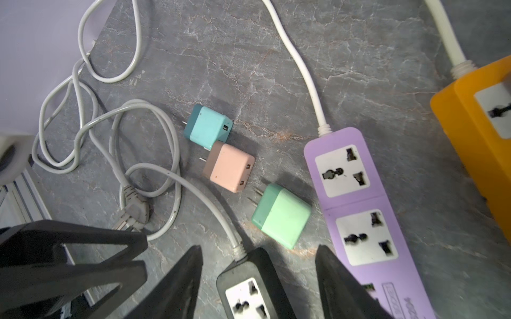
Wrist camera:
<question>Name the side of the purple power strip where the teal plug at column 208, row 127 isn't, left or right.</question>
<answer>right</answer>
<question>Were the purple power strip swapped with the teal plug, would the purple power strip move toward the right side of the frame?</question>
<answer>no</answer>
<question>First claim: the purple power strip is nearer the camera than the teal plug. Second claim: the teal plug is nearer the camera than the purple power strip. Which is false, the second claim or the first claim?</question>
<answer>the second claim</answer>
